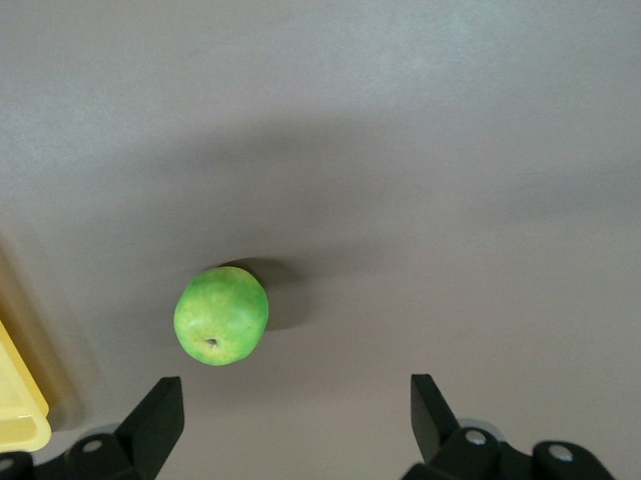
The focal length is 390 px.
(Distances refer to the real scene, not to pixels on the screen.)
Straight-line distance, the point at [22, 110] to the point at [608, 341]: 56.1 cm.
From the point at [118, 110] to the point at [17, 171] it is 11.5 cm.
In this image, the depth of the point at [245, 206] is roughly 33.8 cm.
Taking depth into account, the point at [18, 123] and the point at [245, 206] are 20.3 cm apart.
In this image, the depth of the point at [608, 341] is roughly 36.4 cm.
